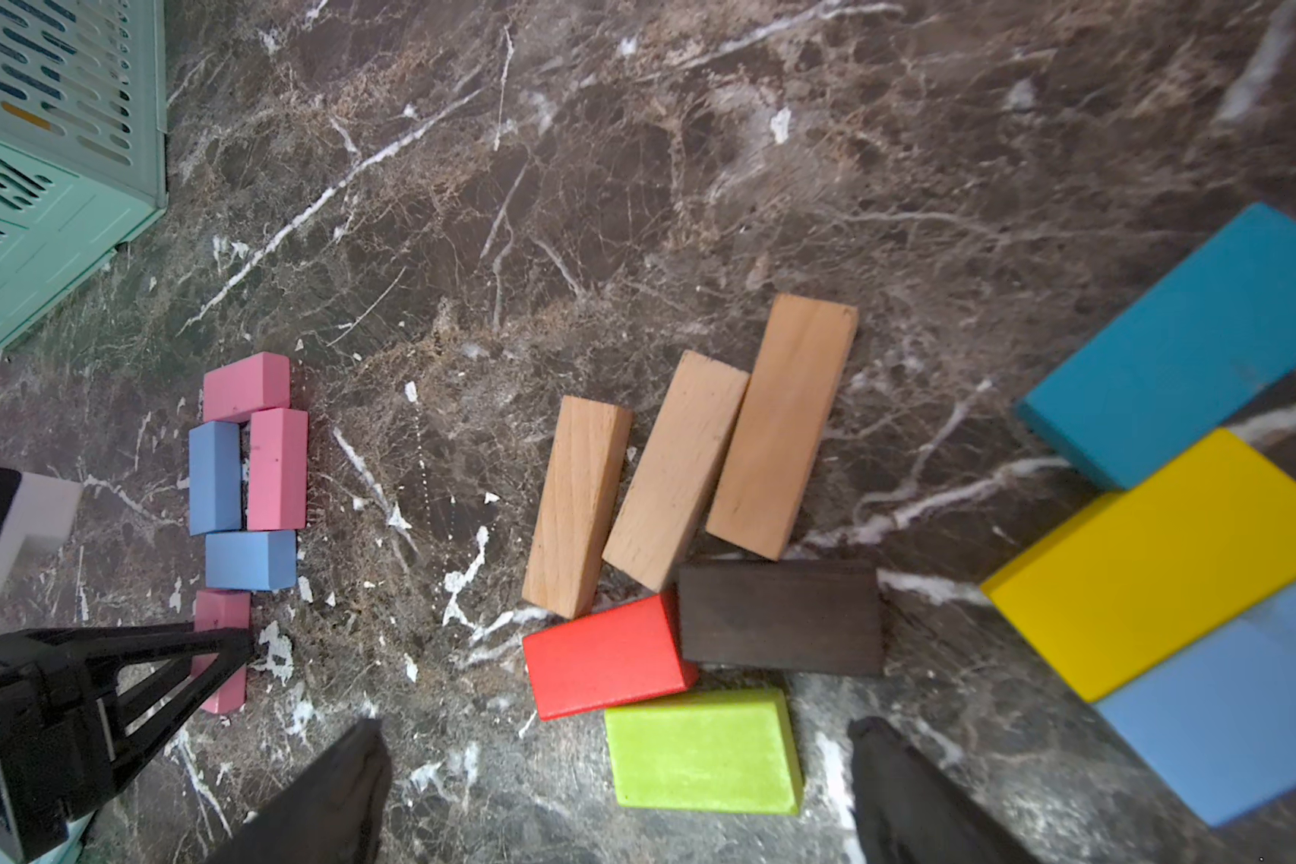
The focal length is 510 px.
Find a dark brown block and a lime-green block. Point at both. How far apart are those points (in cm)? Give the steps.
Dark brown block: at (791, 615), depth ≈ 15.4 cm
Lime-green block: at (705, 751), depth ≈ 16.3 cm
Gap in the image plane ≈ 4.9 cm
Depth gap = 16.3 - 15.4 = 0.9 cm
Total distance = √(gap in the image plane² + depth gap²) = √(4.9² + 0.9²) = 5.0 cm
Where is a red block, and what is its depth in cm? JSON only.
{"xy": [608, 659], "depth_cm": 18.0}
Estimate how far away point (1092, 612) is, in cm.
12.3
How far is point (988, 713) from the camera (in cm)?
14.3
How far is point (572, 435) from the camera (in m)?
0.191
